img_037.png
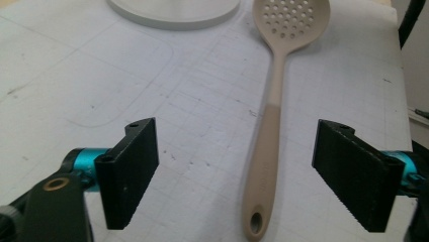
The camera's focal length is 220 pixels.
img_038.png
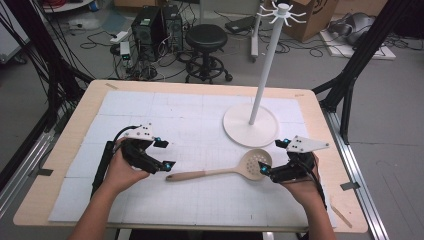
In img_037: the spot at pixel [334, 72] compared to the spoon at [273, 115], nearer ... the spoon at [273, 115]
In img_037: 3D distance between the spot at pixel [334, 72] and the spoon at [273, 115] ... 141 mm
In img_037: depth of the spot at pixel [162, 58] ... 262 mm
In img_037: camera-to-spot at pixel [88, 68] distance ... 239 mm
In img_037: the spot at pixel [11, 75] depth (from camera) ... 220 mm
